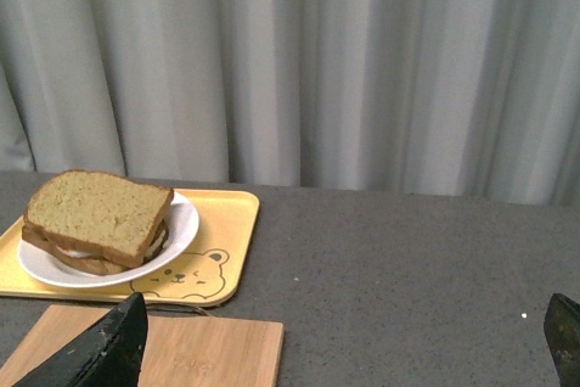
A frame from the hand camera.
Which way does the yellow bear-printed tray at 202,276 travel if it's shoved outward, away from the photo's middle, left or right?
Left

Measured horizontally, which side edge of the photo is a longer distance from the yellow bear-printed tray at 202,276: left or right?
Right

